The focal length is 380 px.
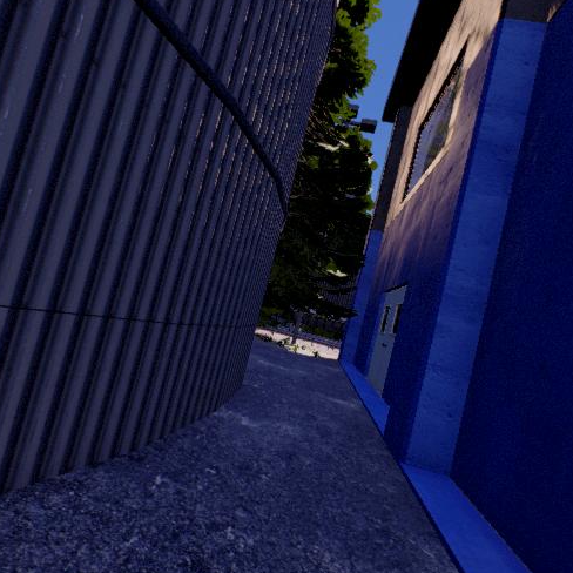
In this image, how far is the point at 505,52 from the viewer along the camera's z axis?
4.29 meters

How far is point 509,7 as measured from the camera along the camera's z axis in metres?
4.33

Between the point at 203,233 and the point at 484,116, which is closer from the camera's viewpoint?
the point at 203,233

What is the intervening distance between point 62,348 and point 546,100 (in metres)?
4.76

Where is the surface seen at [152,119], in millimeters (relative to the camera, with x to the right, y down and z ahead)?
(-841, -1040, 2299)

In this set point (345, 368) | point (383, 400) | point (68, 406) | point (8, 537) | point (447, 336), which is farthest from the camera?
point (345, 368)

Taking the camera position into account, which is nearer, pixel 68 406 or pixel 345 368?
pixel 68 406

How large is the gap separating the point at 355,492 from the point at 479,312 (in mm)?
2259

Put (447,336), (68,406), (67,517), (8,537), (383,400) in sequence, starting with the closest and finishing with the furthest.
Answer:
(8,537)
(67,517)
(68,406)
(447,336)
(383,400)

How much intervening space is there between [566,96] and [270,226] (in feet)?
10.4

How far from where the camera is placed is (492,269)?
161 inches

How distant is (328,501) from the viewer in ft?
9.13

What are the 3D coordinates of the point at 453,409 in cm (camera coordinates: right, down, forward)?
(173, 128, 400)

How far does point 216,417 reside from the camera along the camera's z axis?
4.01 m

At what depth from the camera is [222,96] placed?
9.34 ft

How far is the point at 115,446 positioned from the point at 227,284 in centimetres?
172

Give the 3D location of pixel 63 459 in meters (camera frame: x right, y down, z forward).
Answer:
(-1.34, 1.04, 2.20)

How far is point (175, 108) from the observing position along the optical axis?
246 centimetres

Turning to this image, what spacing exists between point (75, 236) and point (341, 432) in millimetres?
3867

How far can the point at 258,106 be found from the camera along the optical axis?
11.5 feet

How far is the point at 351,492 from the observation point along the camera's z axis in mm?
3053

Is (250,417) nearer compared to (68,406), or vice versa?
(68,406)

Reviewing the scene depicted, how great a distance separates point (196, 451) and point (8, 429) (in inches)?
58.8
